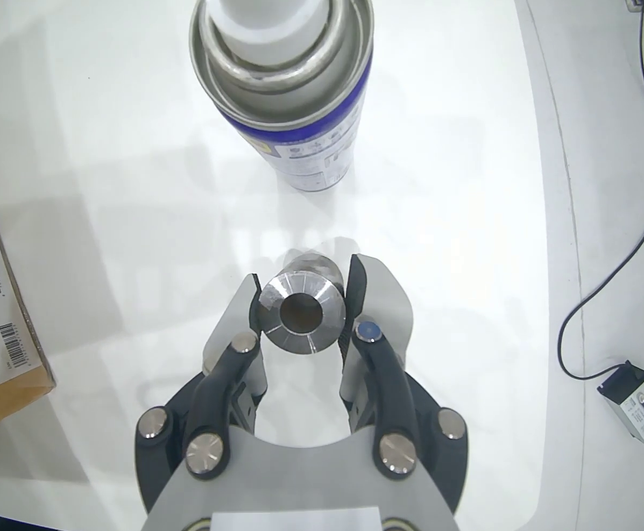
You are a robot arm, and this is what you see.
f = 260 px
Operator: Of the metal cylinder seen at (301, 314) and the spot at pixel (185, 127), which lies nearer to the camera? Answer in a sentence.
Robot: The metal cylinder seen at (301, 314) sits closer.
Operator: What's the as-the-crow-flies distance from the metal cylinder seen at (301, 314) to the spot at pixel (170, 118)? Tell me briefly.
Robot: Close to 14.8 cm.
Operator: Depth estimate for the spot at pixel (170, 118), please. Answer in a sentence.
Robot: The spot at pixel (170, 118) sits about 15.1 cm away.
